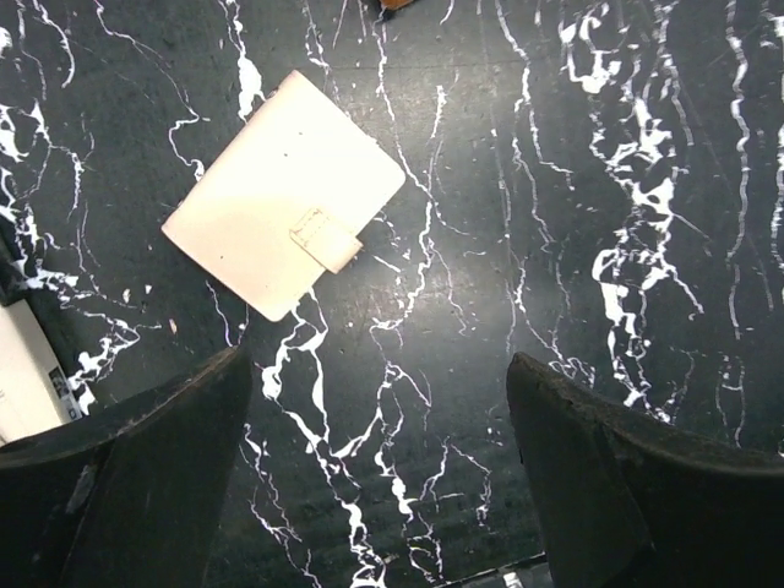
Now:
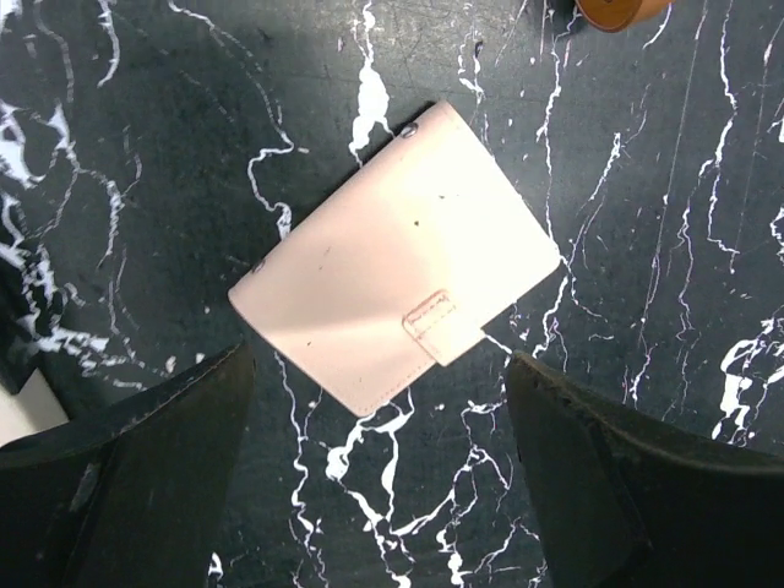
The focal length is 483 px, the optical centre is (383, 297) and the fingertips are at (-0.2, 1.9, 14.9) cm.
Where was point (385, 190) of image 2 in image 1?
[261, 136]
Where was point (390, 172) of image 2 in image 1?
[262, 121]
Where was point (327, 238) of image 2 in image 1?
[226, 177]
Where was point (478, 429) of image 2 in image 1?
[388, 345]
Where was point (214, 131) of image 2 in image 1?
[142, 111]
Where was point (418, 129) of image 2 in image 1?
[278, 90]
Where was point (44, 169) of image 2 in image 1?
[28, 148]
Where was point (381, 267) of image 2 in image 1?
[267, 193]
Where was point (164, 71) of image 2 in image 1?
[105, 73]
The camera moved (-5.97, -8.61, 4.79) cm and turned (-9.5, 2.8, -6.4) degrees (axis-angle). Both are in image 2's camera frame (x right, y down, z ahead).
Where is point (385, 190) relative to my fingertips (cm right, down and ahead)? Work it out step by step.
Match in image 1: (261, 136)
Lens distortion: small
Without the rotation = (261, 136) rotated by (9.5, -2.8, 6.4) degrees = (250, 22)
Shift in y = 22 − 190 = -168 px
Pixels from centre = 22 − 297 = -275 px
Depth = (focal length × move down − pixels from centre × move ahead) ÷ shift = (483 × (-8.61) − (-275) × 4.79) ÷ (-168) = (-4158.63 − (-1317.25)) ÷ (-168) = -2841.38 ÷ (-168) = 16.9 cm
Right of the camera = (x − centre x) × depth ÷ focal length = (385 − 383) × 16.9 ÷ 483 = 0.1 cm
Down from the camera = (y − centre y) × depth ÷ focal length = (190 − 297) × 16.9 ÷ 483 = -3.7 cm
Offset = (right, down, depth) − fingertips = (0.1, -3.7, 16.9) − (-0.2, 1.9, 14.9) = (0.3, -5.6, 2.0) cm
Between the fingers? no
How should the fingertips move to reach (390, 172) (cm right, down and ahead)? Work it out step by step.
Match in image 1: (262, 121)
Lens distortion: small
Without the rotation = (262, 121) rotated by (9.5, -2.8, 6.4) degrees = (253, 5)
Shift in y = 5 − 172 = -167 px
Pixels from centre = 5 − 297 = -292 px
Depth = (focal length × move down − pixels from centre × move ahead) ÷ shift = (483 × (-8.61) − (-292) × 4.79) ÷ (-167) = (-4158.63 − (-1398.68)) ÷ (-167) = -2759.95 ÷ (-167) = 16.5 cm
Right of the camera = (x − centre x) × depth ÷ focal length = (390 − 383) × 16.5 ÷ 483 = 0.2 cm
Down from the camera = (y − centre y) × depth ÷ focal length = (172 − 297) × 16.5 ÷ 483 = -4.3 cm
Offset = (right, down, depth) − fingertips = (0.2, -4.3, 16.5) − (-0.2, 1.9, 14.9) = (0.4, -6.2, 1.6) cm
Between the fingers? no
